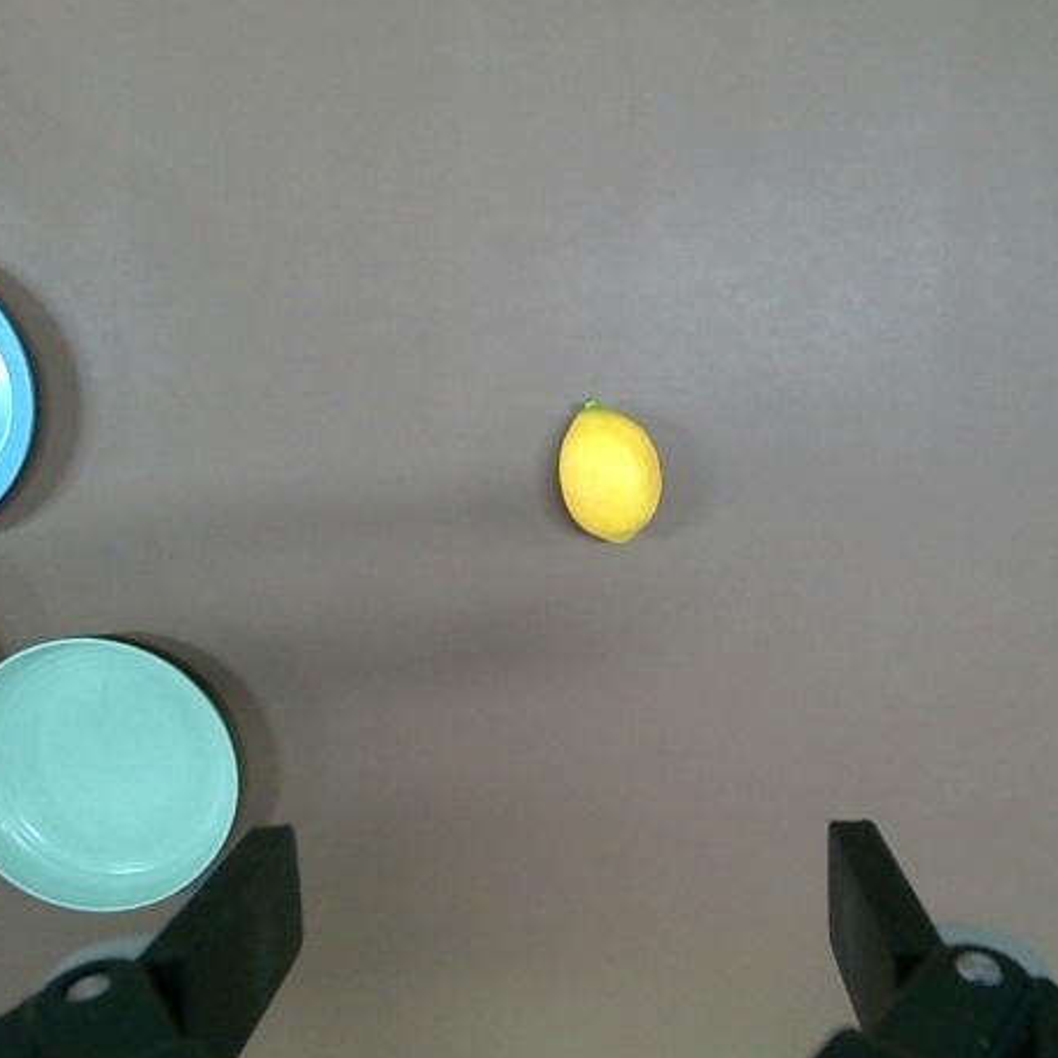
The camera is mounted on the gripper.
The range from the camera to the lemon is 55.6 cm.
